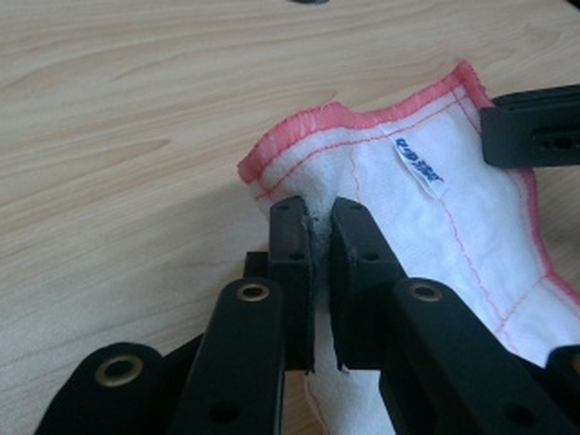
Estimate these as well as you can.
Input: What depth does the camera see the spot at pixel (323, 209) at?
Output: about 4.0 inches
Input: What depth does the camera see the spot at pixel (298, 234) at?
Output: about 3.4 inches
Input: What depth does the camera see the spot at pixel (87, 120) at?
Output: about 6.9 inches
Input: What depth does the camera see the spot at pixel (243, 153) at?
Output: about 7.2 inches
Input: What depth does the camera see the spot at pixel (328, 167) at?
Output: about 4.1 inches
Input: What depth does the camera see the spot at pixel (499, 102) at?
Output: about 6.0 inches
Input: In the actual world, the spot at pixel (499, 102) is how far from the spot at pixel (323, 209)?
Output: about 3.8 inches
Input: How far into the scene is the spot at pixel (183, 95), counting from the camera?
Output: about 7.7 inches
